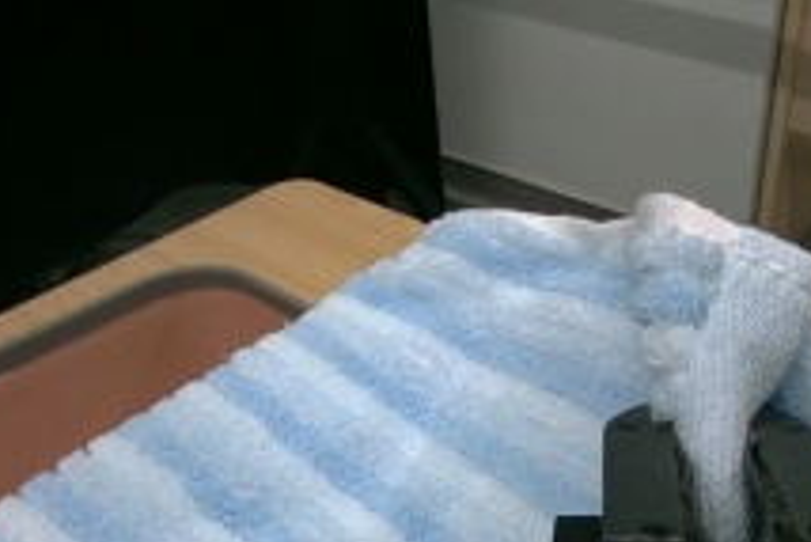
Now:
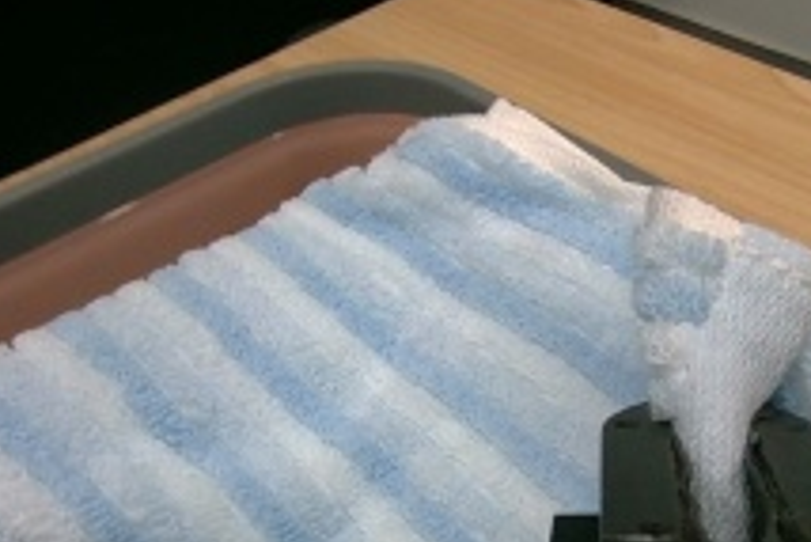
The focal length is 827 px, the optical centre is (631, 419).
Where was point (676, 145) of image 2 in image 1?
hidden
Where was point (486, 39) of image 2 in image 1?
[299, 231]
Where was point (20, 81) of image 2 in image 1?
out of view
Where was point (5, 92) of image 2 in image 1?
out of view
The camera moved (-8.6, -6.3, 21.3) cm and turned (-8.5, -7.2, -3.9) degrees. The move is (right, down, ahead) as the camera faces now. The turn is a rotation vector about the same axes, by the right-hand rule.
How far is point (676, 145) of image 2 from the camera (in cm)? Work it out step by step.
In image 1: hidden, so can't triangulate
Depth ≈ 32.3 cm
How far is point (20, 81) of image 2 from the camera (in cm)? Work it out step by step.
In image 1: out of view, so can't triangulate
Depth ≈ 105.4 cm
